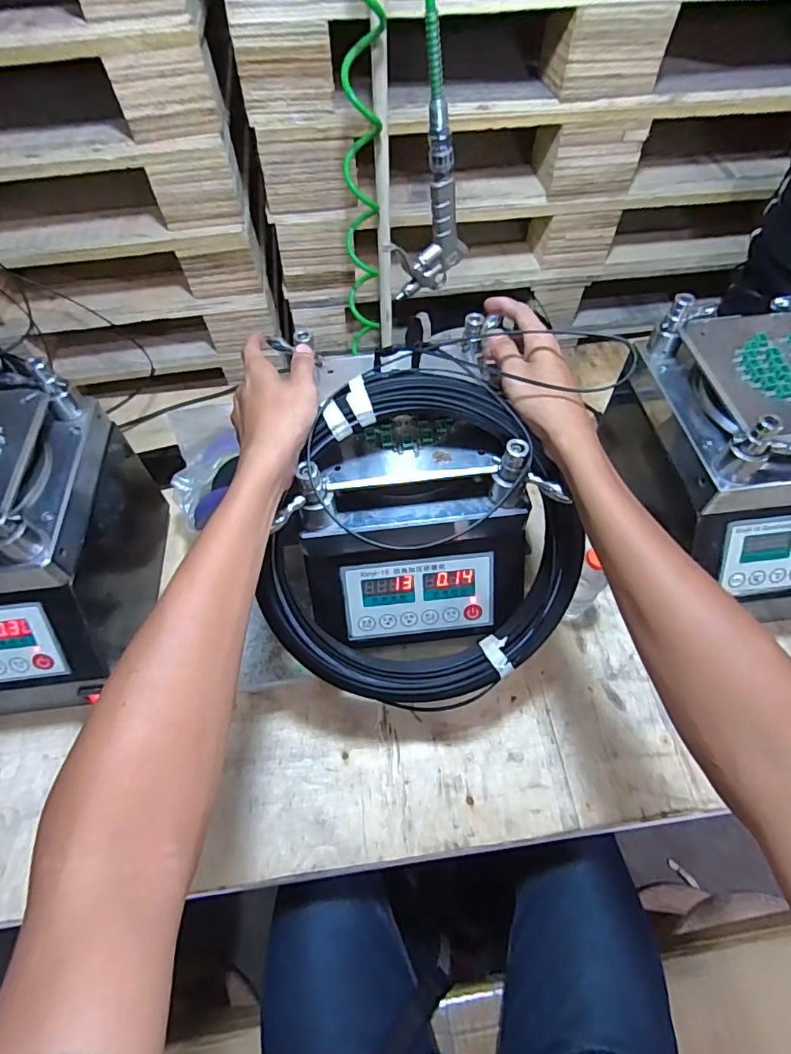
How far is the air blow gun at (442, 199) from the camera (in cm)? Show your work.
Endpoints: (429, 106), (443, 284)
Actual size ≈ 18.3 cm
Apparent size = √((443 - 429)² + (284 - 106)²) = 179 px
Focal length ≈ 510 px
Distance = focal length × actual size / apparent size = 510 × 18.3 / 179 = 52.1 cm
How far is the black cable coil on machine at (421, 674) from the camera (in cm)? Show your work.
Endpoints: (515, 417), (284, 650)
Actual size ≈ 29.8 cm
Apparent size = √((515 - 284)² + (650 - 417)²) = 328 px
Distance = focal length × actual size / apparent size = 510 × 29.8 / 328 = 46.3 cm
